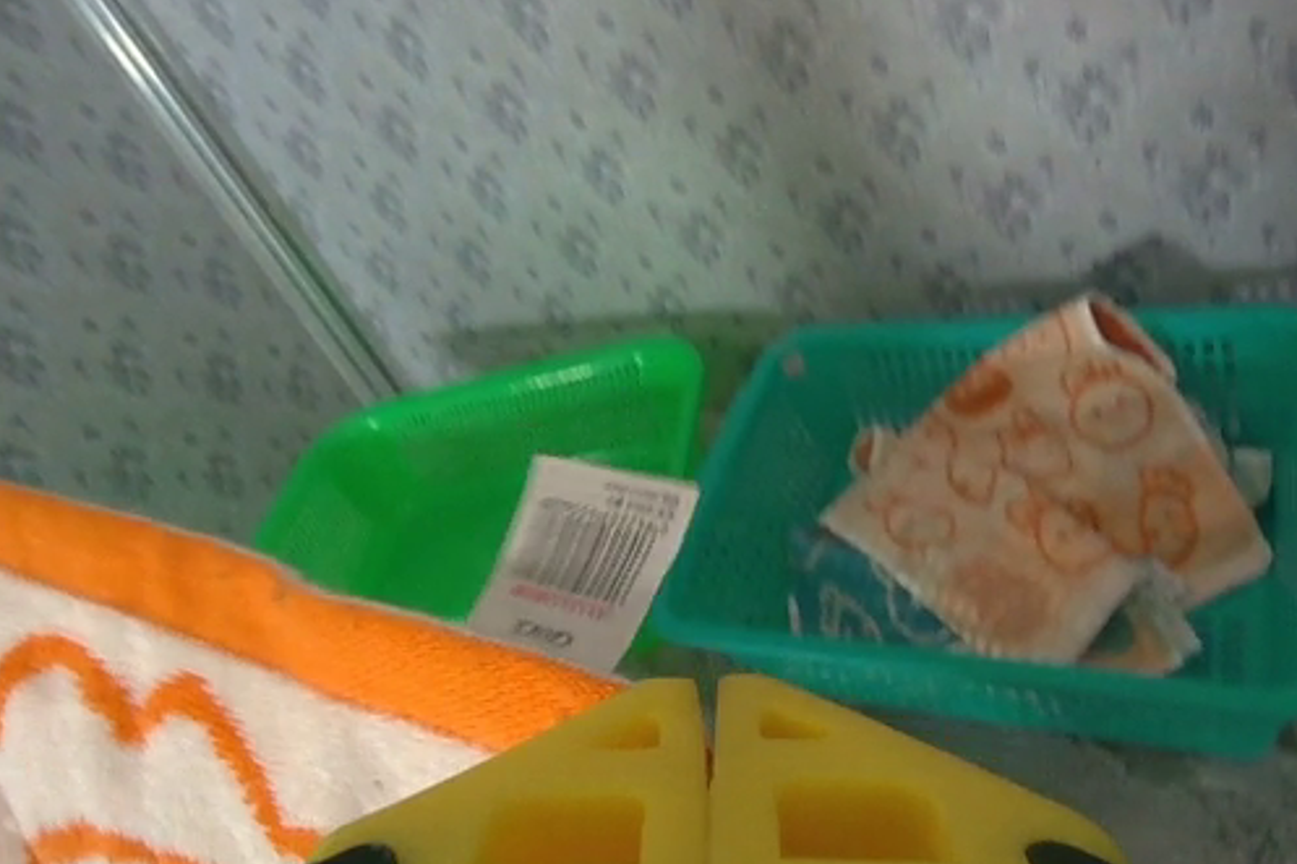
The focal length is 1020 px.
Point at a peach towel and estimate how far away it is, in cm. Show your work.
Pixel: (1063, 473)
Endpoints: (901, 580), (1195, 422)
Span in pixels = √((1195 - 901)² + (580 - 422)²) = 334 px
True span ≈ 19.6 cm
Distance from the camera = focal length × true span / span in pixels = 1020 × 19.6 / 334 = 59.9 cm
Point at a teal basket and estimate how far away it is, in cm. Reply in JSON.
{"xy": [1259, 364], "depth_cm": 58.7}
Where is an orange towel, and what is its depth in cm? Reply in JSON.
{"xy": [134, 716], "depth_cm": 16.6}
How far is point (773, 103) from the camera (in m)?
0.670
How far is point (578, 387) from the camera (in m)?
0.830
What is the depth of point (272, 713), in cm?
14.6
